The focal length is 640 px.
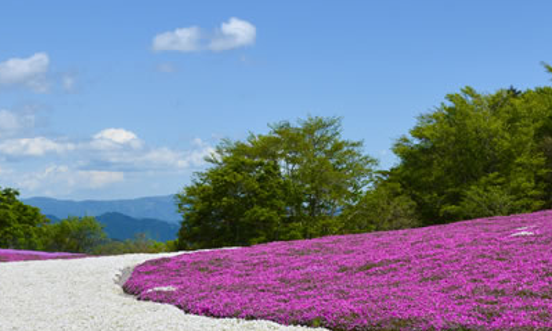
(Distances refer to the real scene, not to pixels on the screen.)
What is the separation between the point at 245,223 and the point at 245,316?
42.4 metres

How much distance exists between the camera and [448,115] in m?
54.6

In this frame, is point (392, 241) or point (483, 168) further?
point (483, 168)

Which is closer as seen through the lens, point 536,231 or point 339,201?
point 536,231

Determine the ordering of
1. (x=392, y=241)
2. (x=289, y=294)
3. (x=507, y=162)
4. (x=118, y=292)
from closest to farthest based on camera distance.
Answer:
1. (x=289, y=294)
2. (x=118, y=292)
3. (x=392, y=241)
4. (x=507, y=162)

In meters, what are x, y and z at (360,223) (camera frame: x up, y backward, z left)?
(-4.20, -46.02, -6.14)

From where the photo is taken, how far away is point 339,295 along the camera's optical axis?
15047 millimetres

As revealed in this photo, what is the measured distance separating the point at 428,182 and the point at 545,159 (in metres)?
9.38

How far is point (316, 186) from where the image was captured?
58.0 m

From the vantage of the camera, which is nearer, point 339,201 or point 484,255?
point 484,255

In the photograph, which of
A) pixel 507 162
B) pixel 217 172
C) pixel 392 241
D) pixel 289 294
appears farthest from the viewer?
pixel 217 172

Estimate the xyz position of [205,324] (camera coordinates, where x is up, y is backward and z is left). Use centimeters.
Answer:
(-326, -1323, 142)

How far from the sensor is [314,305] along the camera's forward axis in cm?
1412

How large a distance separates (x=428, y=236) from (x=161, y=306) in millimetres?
11641

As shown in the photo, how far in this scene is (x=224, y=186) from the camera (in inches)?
2235

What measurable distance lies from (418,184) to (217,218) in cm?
1808

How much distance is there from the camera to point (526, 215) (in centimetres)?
2785

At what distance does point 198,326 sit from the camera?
13.1 meters

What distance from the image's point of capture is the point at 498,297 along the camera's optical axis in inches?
509

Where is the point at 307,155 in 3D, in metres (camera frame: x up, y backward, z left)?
(0.89, -60.26, -3.08)

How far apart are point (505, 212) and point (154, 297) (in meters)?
29.5

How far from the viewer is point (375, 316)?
12.5 meters

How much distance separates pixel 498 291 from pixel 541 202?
34999mm
